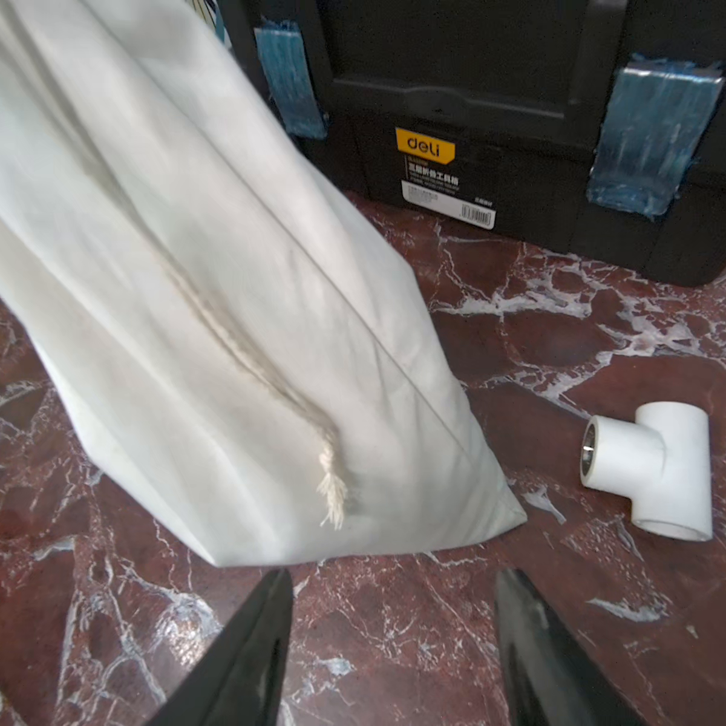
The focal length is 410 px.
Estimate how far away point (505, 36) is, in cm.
22.4
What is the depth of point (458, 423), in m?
0.16
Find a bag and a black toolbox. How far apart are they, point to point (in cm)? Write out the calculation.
Bag: pixel (72, 140), depth ≈ 9.0 cm
Black toolbox: pixel (476, 81), depth ≈ 25.1 cm
Gap across the image ≈ 16.7 cm
Depth gap = 25.1 − 9.0 = 16.1 cm
Distance = √(gap across the image² + depth gap²) = √(16.7² + 16.1²) = 23.2 cm
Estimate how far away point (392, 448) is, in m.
0.14
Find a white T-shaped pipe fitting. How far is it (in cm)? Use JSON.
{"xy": [645, 460], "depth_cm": 21.2}
